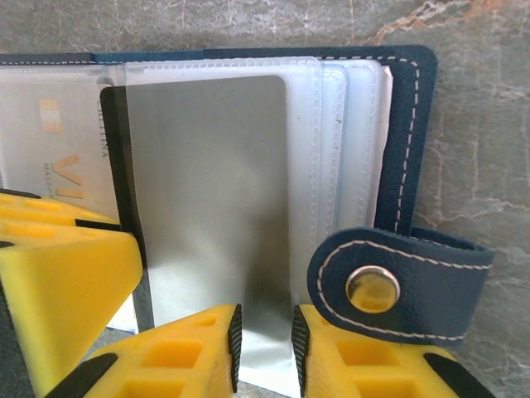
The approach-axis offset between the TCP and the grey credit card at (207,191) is 12mm.
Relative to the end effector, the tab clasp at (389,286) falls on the right.
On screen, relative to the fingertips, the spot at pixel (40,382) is lower.
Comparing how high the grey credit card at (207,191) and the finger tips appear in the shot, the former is higher.
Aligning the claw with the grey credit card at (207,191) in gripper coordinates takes 17mm left and 35mm up.
